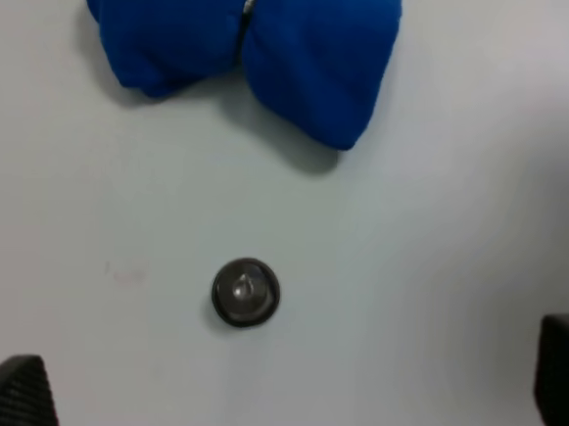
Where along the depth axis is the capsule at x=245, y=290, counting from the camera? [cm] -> 28.5 cm
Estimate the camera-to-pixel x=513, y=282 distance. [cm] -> 31.0 cm
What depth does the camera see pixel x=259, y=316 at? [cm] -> 28.9 cm
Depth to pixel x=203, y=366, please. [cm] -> 30.2 cm
